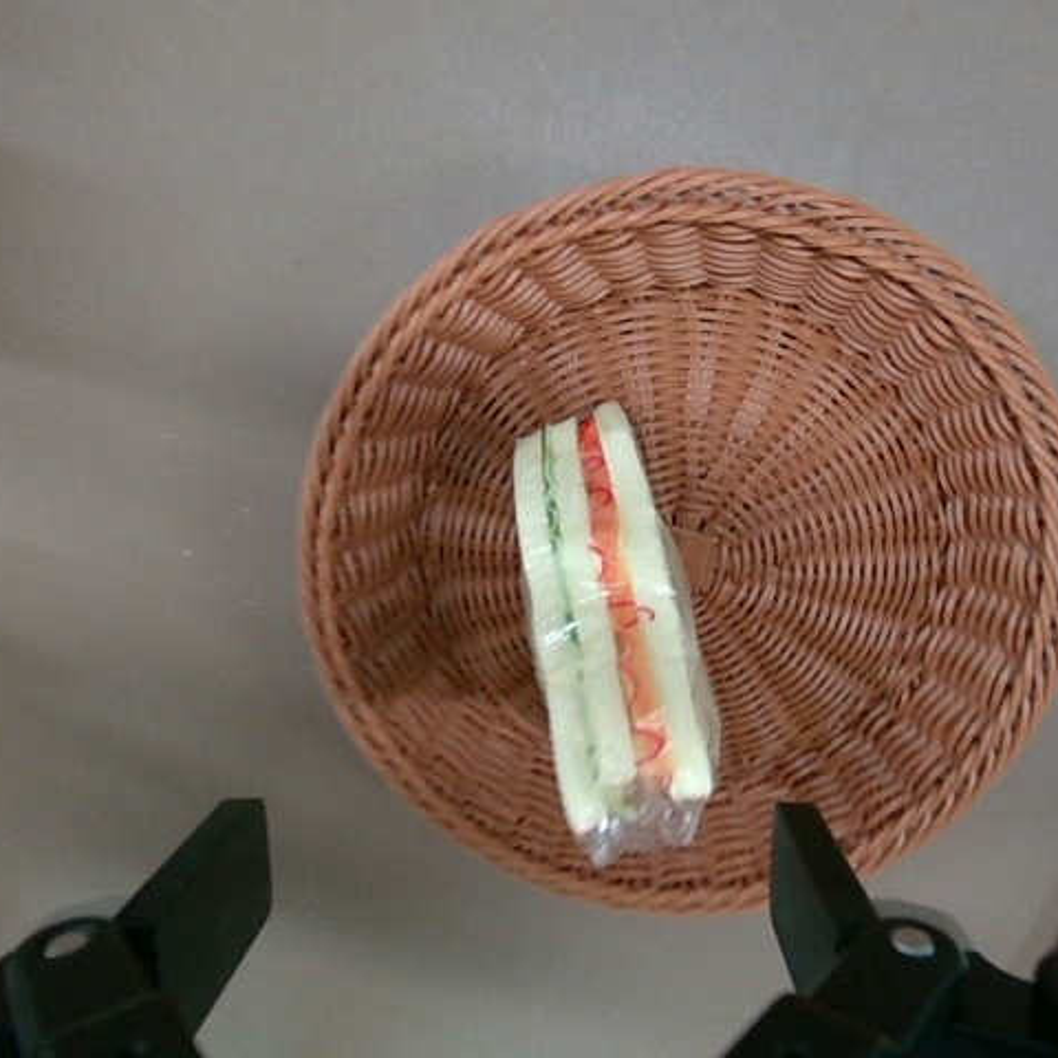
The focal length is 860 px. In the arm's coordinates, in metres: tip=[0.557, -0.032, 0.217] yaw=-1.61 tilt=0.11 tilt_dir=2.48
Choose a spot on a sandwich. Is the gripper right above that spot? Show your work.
Sandwich: at (616, 629)
Spot straight below the gripper: (576, 598)
Gap right in the picture ≈ 0.014 m
Gap up in the picture ≈ -0.007 m
Picture right, in the arm's axes = (cos(yaw), sin(yaw)) = (cos(-1.61), sin(-1.61)) = (-0.039, -0.999)
Picture up, in the arm's axes = (-sin(yaw), cos(yaw)) = (0.999, -0.039)
Move = gap right · picture right + gap up · picture up = 0.014 · (-0.039, -0.999) + (-0.007) · (0.999, -0.039) = (-0.008, -0.014) m
Goal = tip + move = (0.557, -0.032) + (-0.008, -0.014) = (0.549, -0.046) m
Length of the move = √((-0.008)² + (-0.014)²) = 0.016 m
Lined up (within 0.02 m)? 0.016 < 0.02, so yes
